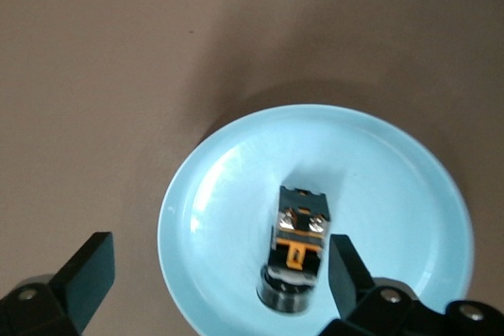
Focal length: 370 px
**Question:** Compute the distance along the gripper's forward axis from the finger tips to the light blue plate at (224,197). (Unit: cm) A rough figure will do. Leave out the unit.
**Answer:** 7

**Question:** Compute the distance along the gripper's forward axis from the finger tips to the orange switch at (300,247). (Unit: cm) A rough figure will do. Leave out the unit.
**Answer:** 4

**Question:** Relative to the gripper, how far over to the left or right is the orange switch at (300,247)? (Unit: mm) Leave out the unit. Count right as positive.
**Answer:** +41

